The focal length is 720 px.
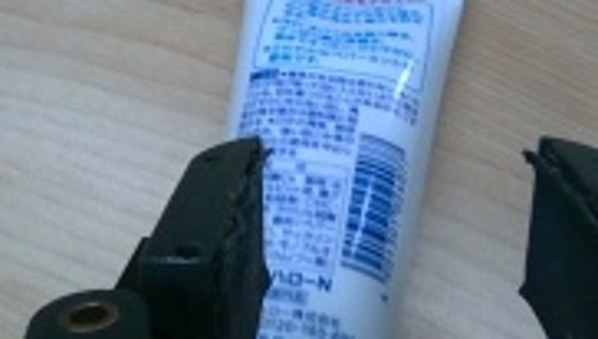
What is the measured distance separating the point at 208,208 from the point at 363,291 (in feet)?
0.203

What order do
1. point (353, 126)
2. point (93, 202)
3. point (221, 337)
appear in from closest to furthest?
point (221, 337)
point (353, 126)
point (93, 202)

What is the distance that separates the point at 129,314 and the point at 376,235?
78 millimetres

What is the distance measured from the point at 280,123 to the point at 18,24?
93 millimetres

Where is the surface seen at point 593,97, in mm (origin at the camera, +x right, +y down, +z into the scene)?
(77, -19, 183)

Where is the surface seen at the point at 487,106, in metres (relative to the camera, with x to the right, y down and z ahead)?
(0.049, -0.016, 0.183)

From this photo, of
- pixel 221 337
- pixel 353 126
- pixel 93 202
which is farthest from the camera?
pixel 93 202

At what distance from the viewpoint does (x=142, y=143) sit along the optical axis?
0.607 ft

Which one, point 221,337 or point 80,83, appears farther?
point 80,83

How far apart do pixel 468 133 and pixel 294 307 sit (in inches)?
2.80

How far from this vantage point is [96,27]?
19.9cm

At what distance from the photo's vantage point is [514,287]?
16.5 cm

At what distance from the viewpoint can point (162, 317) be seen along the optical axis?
73mm

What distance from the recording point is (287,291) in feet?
0.453

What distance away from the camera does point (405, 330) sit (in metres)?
0.163

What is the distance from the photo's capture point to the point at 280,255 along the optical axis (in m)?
0.140

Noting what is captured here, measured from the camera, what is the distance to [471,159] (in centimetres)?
17.8

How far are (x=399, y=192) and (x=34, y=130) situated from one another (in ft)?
0.323

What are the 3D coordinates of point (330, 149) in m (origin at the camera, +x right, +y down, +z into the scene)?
(0.007, -0.004, 0.149)

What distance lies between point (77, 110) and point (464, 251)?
105mm

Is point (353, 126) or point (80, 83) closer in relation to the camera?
point (353, 126)

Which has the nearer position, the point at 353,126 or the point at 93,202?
the point at 353,126

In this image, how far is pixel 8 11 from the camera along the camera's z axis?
0.203m
